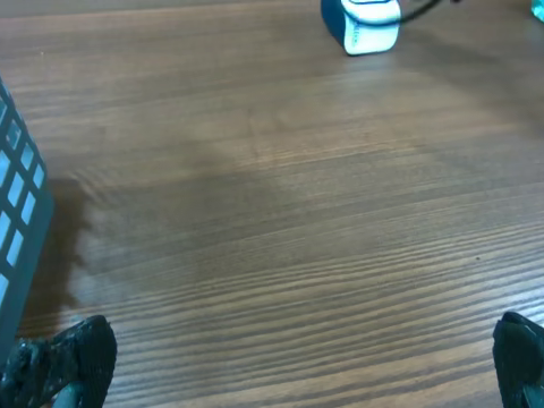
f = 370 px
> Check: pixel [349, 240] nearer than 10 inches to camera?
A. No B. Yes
A
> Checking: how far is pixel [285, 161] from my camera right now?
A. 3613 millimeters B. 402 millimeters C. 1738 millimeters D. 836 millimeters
B
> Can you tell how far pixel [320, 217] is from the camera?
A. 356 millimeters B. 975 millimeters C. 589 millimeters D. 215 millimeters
A
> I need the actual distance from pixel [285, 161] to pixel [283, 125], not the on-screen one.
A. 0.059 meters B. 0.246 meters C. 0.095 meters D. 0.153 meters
A
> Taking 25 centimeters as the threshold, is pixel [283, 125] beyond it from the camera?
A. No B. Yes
B
